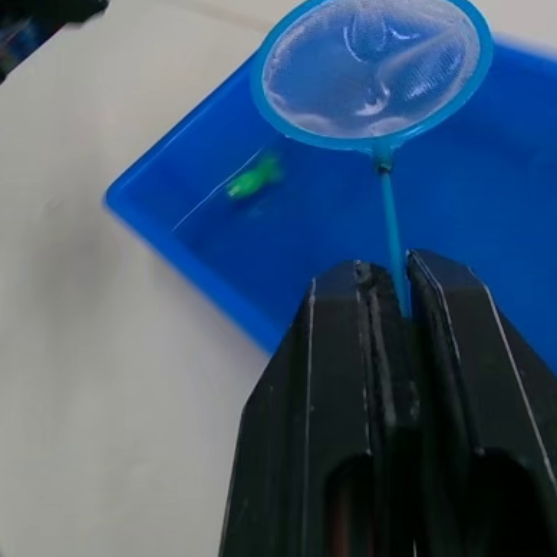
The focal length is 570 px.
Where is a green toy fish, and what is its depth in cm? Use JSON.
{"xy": [264, 172], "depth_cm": 35.1}
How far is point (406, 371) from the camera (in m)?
0.066
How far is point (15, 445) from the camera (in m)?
0.332
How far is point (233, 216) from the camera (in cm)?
34.5
